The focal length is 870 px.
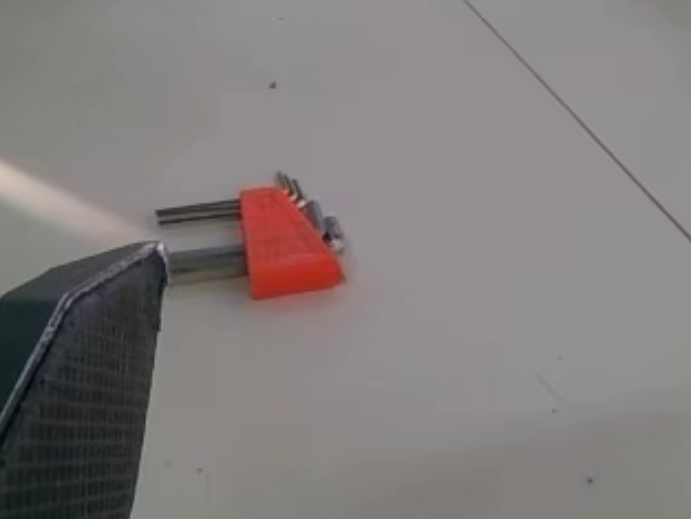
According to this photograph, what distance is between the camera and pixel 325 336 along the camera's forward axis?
0.27 meters

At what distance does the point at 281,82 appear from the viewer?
14.25 inches

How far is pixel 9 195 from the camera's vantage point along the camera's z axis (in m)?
0.29

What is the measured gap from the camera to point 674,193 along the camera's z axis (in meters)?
0.35

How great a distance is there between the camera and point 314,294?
0.911 feet

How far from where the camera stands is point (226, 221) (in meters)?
0.30

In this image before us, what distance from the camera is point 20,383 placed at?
0.07 m

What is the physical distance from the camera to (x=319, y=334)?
26.6 cm

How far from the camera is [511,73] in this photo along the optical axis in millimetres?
395

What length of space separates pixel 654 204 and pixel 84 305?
302mm

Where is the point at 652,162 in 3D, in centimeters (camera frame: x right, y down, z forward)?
(12.8, -4.1, 36.2)

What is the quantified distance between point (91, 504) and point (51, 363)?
0.01 meters

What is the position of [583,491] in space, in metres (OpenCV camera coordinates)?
(0.063, 0.061, 0.232)

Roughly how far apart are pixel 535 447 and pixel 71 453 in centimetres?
19.2

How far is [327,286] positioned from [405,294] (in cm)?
2.5

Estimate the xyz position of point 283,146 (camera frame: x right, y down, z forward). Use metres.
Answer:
(-0.023, -0.043, 0.330)
